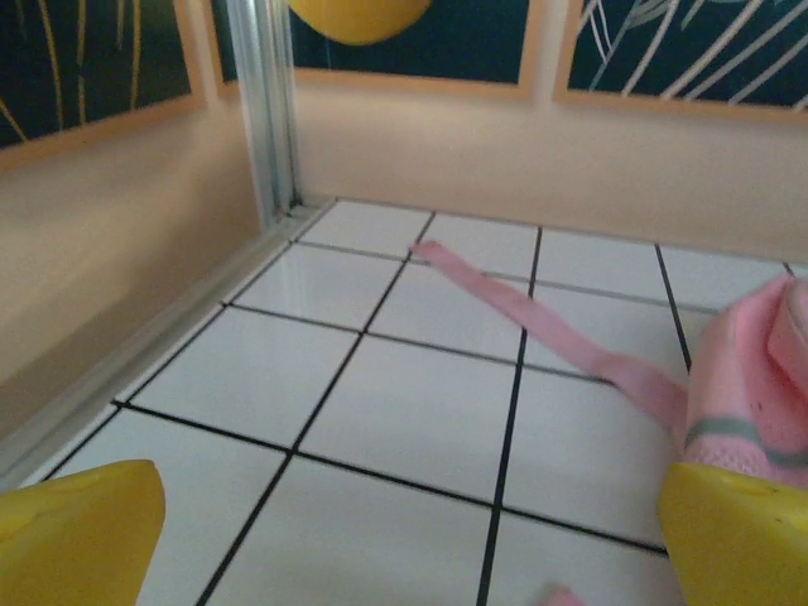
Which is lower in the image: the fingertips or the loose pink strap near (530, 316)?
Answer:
The fingertips
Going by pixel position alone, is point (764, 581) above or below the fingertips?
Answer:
Below
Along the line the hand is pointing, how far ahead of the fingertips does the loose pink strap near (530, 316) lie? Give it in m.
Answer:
0.234 m
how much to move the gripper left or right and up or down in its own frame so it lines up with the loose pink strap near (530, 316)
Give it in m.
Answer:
Right by 0.085 m, then down by 0.085 m
